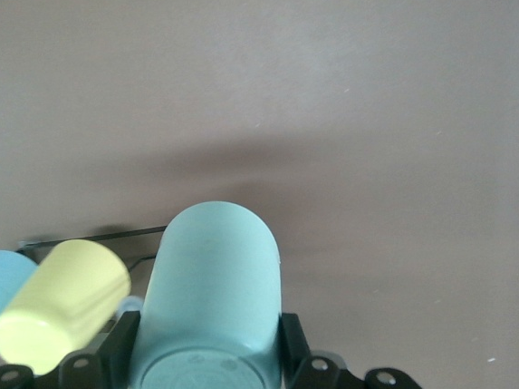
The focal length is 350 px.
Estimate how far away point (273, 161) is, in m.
0.350
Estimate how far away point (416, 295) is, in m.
0.379
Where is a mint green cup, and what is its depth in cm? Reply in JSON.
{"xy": [204, 361], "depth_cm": 11.6}
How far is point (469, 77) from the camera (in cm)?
31.9
